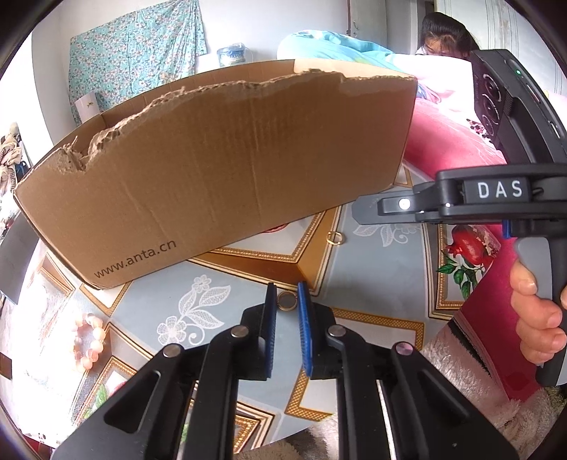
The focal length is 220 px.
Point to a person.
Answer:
(443, 39)

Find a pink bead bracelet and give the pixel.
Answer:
(88, 341)

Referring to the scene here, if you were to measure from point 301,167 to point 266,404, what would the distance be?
140 millimetres

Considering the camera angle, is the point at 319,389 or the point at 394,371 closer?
the point at 394,371

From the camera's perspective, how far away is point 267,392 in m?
0.09

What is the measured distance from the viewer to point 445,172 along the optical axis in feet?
0.21

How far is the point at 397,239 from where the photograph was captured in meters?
0.15

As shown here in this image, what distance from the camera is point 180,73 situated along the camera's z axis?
1.38 metres

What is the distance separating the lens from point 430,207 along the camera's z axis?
0.08 metres

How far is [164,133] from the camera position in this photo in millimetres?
83

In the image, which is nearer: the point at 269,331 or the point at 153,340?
the point at 269,331

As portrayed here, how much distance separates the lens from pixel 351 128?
0.13 metres

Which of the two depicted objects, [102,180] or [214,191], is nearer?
[102,180]

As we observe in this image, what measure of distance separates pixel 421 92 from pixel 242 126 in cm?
55.6

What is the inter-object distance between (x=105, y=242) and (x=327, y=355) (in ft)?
0.47

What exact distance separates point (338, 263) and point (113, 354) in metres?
0.17

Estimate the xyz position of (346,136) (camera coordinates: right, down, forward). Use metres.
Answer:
(0.042, -0.068, 0.130)

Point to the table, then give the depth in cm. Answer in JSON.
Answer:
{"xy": [382, 269], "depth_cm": 13.6}

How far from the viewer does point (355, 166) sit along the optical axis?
0.15m

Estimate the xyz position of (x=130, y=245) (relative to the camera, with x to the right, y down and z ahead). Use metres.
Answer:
(-0.101, 0.005, 0.118)

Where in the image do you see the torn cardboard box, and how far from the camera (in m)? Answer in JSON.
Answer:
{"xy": [212, 170], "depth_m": 0.111}

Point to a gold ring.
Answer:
(287,303)
